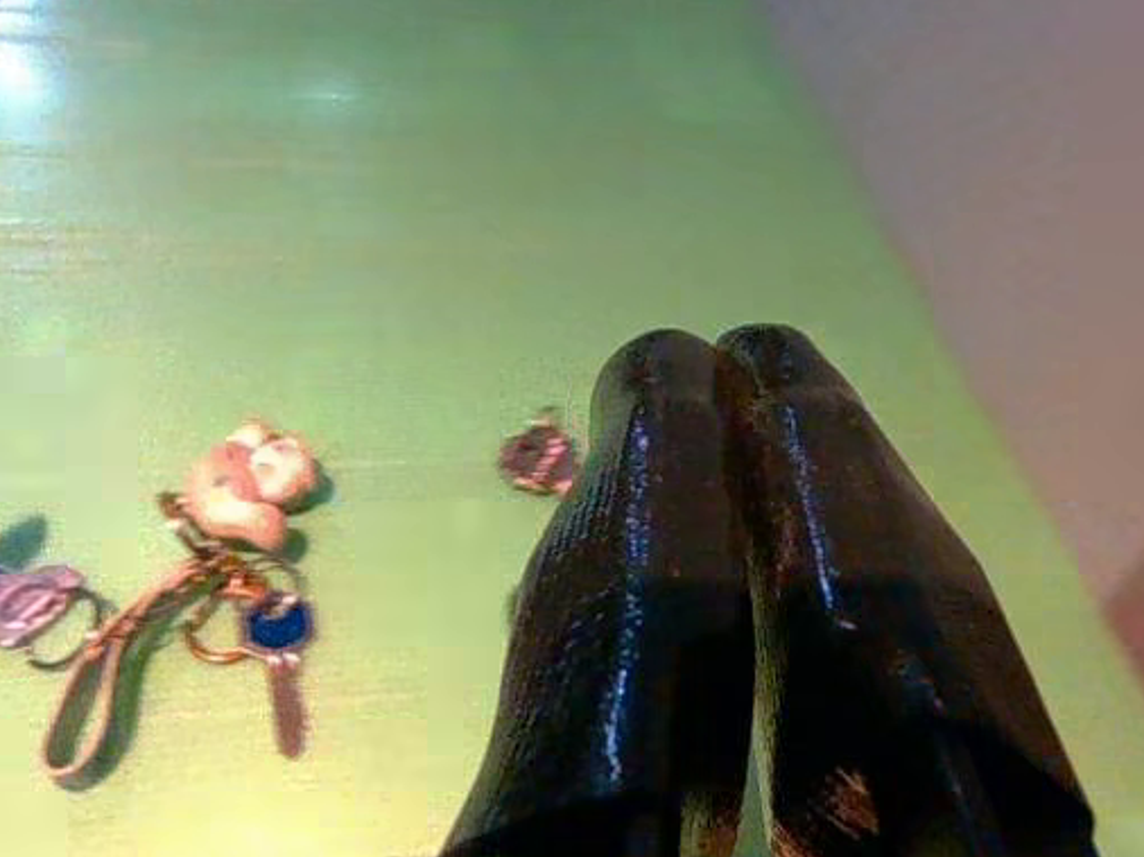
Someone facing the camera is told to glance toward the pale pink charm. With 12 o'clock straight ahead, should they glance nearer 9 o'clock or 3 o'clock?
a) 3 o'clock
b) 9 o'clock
a
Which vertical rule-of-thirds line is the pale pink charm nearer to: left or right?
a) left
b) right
a
